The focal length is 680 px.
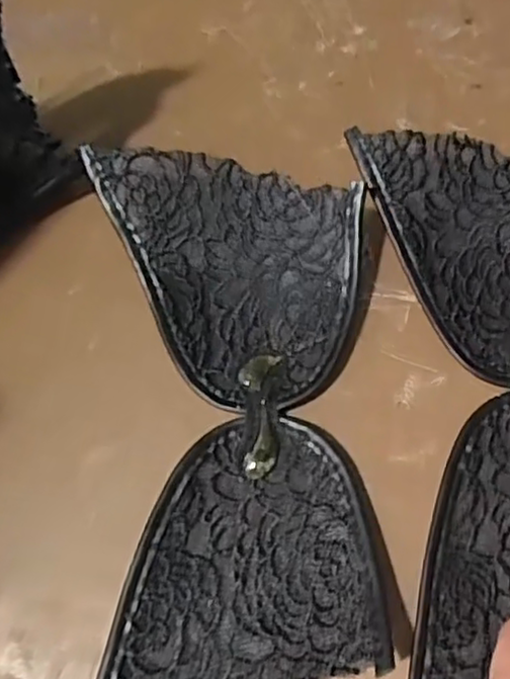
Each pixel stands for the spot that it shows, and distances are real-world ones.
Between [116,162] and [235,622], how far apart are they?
167 mm

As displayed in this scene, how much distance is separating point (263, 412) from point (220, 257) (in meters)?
0.063

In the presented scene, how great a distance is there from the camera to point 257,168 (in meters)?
0.302

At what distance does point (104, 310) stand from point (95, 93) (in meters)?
0.107

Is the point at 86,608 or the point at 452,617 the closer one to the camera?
the point at 452,617

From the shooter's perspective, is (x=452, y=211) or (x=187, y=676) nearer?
(x=187, y=676)

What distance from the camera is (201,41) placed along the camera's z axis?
32.2 cm

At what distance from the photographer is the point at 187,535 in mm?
236

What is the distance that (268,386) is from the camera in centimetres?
24.9

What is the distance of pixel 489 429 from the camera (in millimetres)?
230

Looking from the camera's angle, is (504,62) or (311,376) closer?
(311,376)

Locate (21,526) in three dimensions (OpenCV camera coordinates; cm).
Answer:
(-7.6, 6.3, 24.9)

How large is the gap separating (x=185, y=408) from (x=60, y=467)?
48 millimetres

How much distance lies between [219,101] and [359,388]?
14.8 centimetres

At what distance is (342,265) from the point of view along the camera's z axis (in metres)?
0.254

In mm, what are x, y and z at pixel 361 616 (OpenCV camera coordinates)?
(34, 86, 208)

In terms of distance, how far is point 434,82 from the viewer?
297 millimetres

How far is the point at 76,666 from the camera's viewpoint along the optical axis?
0.747 ft

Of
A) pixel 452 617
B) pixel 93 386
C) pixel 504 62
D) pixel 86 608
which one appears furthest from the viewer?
pixel 504 62

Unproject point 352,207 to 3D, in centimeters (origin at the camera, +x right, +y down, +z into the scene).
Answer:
(3.7, -4.9, 25.1)

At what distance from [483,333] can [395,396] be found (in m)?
0.042

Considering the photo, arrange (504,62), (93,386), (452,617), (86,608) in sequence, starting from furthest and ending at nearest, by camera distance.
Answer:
(504,62)
(93,386)
(86,608)
(452,617)

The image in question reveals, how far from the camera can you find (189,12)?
331mm
